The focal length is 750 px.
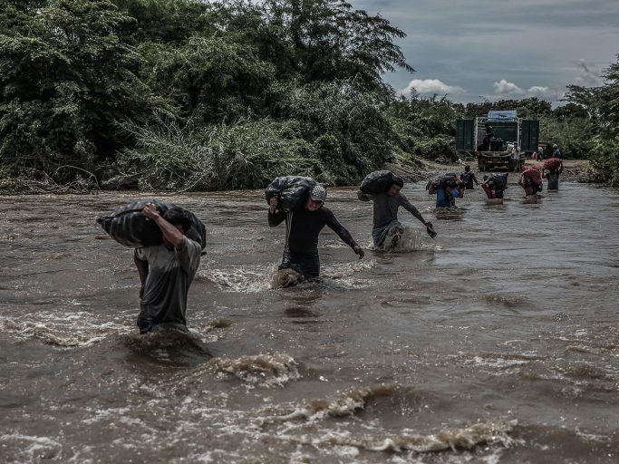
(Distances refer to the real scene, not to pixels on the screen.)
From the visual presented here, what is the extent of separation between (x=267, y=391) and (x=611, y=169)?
1047 inches

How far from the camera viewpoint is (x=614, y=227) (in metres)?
14.3

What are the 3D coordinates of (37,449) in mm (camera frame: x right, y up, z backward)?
(-1369, -1093, -3816)

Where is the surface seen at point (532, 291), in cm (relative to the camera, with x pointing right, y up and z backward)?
(235, -63, -792)

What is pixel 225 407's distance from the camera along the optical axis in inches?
176

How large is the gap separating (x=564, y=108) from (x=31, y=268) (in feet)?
211

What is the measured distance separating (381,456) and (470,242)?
873 cm

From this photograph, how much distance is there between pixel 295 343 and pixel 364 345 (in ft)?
1.78

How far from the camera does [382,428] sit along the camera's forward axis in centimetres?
420

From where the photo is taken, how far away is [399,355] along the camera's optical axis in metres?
5.53

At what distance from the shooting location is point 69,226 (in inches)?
534

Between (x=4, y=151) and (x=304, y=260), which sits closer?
(x=304, y=260)

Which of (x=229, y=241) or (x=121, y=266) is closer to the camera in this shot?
(x=121, y=266)

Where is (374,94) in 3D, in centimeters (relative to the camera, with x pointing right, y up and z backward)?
(266, 559, -3069)

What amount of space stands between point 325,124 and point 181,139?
595 cm

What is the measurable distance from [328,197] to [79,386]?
16635mm

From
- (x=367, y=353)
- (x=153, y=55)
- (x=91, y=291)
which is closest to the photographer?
(x=367, y=353)

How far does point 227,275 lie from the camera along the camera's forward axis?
8.90m

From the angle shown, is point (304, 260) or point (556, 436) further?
point (304, 260)

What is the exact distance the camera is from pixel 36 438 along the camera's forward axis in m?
3.96

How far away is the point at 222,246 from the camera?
11557 millimetres

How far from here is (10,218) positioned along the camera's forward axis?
47.7 ft

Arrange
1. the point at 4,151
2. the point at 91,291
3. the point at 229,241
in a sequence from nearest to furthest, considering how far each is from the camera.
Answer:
the point at 91,291 → the point at 229,241 → the point at 4,151
